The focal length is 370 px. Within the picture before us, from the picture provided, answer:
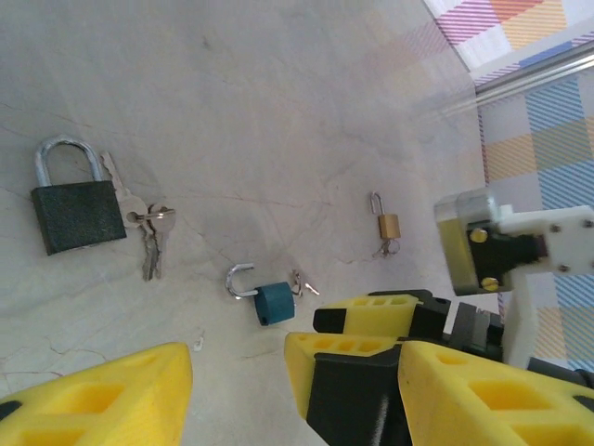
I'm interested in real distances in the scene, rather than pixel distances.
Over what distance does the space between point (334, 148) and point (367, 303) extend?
16.1 centimetres

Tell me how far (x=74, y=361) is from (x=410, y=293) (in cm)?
17.6

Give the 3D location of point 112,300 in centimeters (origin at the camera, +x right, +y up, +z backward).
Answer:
(-8.4, -3.6, -17.0)

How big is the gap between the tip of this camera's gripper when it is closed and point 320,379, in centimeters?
7.7

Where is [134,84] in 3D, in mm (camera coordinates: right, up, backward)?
(-85, 76, -196)

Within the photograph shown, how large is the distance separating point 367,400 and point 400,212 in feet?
0.931

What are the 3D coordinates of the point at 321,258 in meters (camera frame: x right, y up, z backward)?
(0.024, -0.027, -0.290)

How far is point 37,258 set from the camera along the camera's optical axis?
15.1 centimetres

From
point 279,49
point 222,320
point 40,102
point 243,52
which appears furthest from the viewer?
point 279,49

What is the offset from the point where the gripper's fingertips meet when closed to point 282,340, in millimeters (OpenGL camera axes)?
(-7, -43, -152)

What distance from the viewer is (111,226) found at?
16.4 centimetres

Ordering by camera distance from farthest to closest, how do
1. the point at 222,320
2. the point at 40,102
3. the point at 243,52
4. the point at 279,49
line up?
the point at 279,49
the point at 243,52
the point at 222,320
the point at 40,102

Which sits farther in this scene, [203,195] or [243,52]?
[243,52]

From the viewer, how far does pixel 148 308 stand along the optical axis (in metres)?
0.182

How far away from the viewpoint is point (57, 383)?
0.069 m

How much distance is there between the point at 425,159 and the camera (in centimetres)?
48.7

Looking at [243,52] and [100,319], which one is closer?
[100,319]

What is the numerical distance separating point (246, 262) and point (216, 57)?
0.452 feet

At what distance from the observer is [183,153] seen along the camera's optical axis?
0.212 m

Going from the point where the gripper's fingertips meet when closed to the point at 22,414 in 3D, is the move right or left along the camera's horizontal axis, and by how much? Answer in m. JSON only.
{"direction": "left", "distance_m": 0.045}

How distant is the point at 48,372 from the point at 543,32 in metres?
0.872

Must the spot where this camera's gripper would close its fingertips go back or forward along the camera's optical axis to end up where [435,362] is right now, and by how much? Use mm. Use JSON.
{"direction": "back", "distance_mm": 17}

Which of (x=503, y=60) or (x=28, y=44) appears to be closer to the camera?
(x=28, y=44)

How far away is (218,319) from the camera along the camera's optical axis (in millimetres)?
211

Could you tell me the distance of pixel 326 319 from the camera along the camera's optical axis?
0.734ft

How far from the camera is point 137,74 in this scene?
19.8cm

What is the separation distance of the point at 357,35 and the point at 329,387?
0.372 meters
